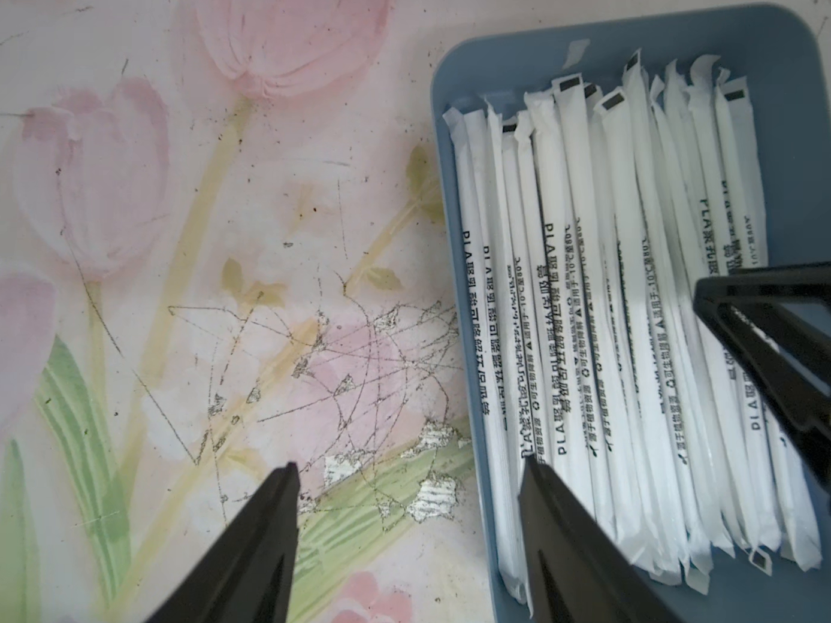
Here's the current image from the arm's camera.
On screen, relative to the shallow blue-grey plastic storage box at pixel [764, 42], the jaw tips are lower.
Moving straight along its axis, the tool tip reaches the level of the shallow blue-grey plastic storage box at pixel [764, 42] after 0.163 metres.
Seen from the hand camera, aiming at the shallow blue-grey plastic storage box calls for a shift up.
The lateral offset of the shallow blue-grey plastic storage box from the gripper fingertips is 0.176 metres to the right.
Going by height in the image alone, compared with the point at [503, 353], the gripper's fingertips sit lower.
